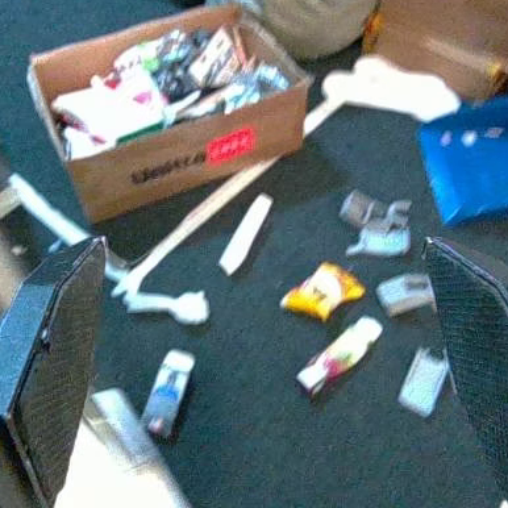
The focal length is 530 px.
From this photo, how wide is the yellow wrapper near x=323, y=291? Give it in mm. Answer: It's about 65 mm across.
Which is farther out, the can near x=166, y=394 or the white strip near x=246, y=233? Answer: The more distant is the white strip.
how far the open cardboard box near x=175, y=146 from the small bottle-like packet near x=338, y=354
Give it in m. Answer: Close to 0.449 m.
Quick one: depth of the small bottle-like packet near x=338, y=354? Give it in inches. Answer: 32.5 in, roughly.
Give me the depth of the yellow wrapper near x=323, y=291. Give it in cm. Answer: The camera is 87.0 cm from the yellow wrapper near x=323, y=291.
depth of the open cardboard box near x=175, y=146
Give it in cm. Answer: It's 96.6 cm away.
